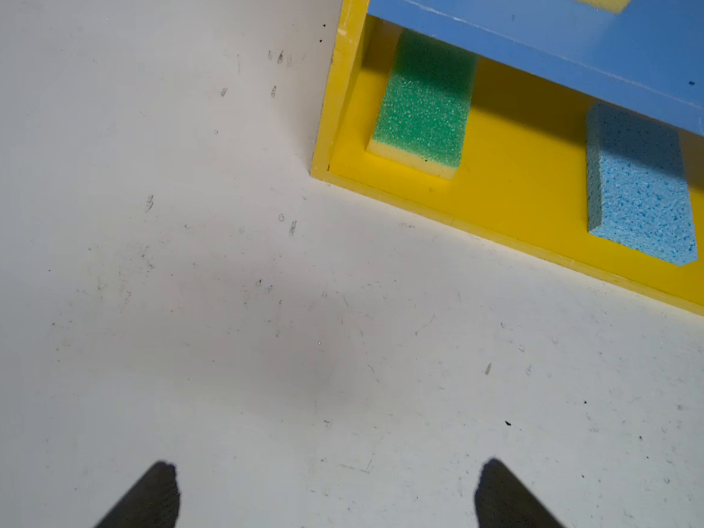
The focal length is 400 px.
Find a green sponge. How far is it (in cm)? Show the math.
Position in the image: (426, 110)
Endpoints: (384, 92), (468, 116)
Span in the image = sqrt((468 - 384)^2 + (116 - 92)^2) = 87 px
True span: about 6.6 cm
Depth = focal length * true span / span in the image = 400 * 6.6 / 87 = 30.3 cm
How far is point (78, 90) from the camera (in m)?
0.304
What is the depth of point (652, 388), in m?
0.277
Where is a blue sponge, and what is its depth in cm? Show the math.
Position in the image: (636, 183)
Endpoints: (587, 184), (687, 182)
Span in the image = sqrt((687 - 587)^2 + (184 - 182)^2) = 100 px
True span: about 8.3 cm
Depth = focal length * true span / span in the image = 400 * 8.3 / 100 = 33.2 cm
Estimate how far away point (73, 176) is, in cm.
27.6
